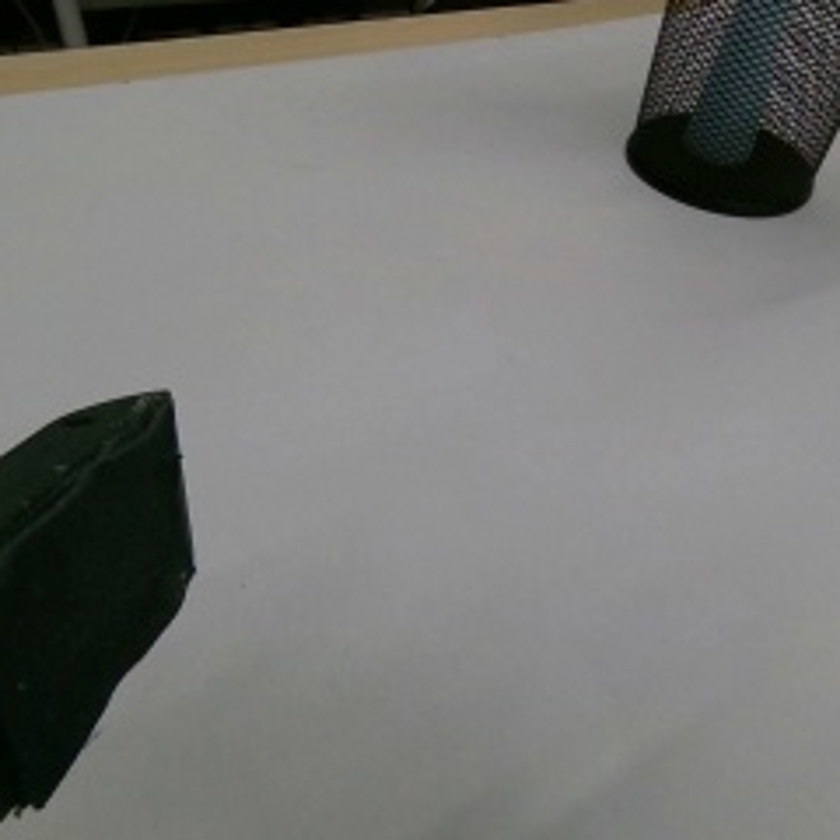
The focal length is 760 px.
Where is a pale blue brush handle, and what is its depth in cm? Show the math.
Pixel: (722, 131)
Endpoints: (711, 68), (767, 87)
Apparent size = sqrt((767 - 711)^2 + (87 - 68)^2) = 59 px
Real size: about 2.2 cm
Distance from the camera = focal length * real size / apparent size = 760 * 2.2 / 59 = 28.3 cm
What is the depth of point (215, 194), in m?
0.28
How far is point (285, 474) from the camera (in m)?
0.19
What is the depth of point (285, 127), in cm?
32.0
